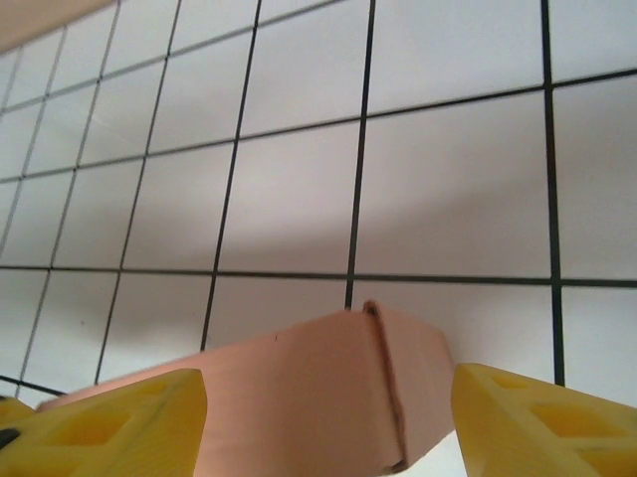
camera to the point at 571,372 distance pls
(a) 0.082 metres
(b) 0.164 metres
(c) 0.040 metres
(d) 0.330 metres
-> b
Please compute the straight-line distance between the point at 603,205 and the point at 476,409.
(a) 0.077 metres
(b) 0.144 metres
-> b
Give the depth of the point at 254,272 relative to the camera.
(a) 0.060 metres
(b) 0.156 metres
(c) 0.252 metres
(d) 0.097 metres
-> c
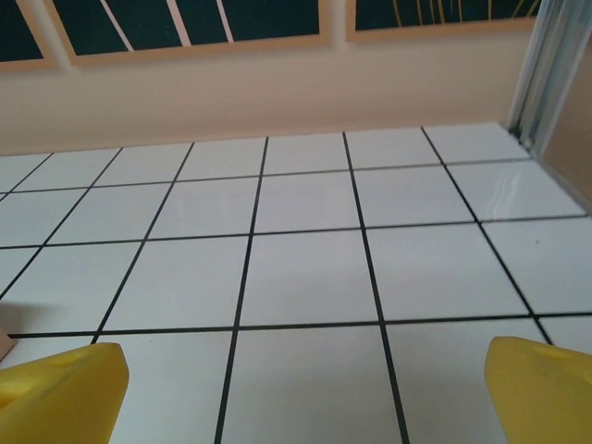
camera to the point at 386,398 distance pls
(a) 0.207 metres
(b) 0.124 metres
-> a
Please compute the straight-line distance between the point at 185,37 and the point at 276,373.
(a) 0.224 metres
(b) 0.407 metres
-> b
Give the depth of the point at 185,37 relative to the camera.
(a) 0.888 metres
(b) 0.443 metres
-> b
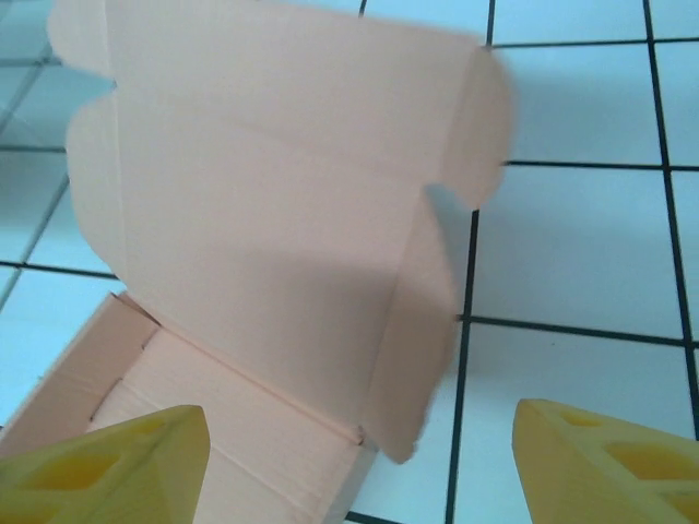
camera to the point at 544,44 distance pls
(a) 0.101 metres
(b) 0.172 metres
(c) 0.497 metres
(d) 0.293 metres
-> d
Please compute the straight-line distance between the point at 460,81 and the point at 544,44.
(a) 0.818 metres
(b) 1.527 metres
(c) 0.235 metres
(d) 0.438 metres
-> c
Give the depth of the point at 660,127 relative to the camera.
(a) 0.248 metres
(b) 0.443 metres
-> a
